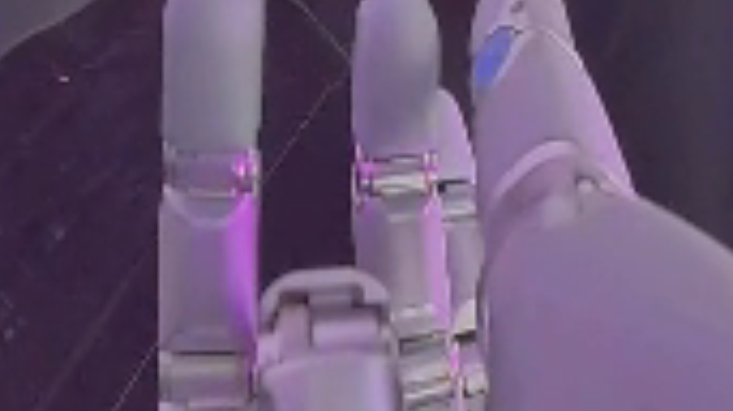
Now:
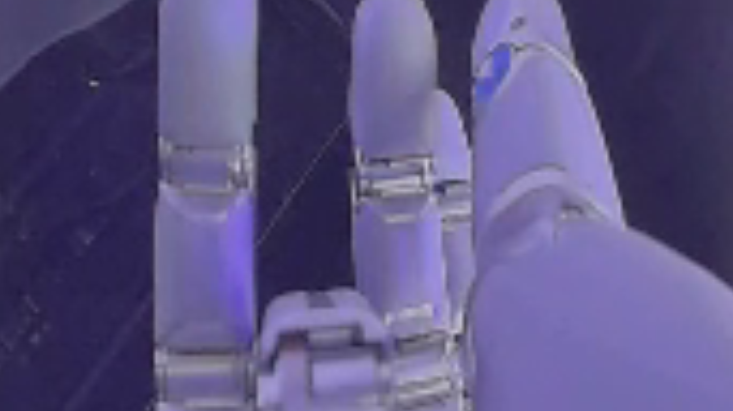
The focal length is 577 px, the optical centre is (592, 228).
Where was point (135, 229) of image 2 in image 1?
[106, 223]
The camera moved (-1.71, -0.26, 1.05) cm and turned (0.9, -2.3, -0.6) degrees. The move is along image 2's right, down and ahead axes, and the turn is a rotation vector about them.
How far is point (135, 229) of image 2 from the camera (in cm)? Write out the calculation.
Match in image 1: (106, 223)
Lens distortion: too large to triangulate
Depth by eye ≈ 64.9 cm
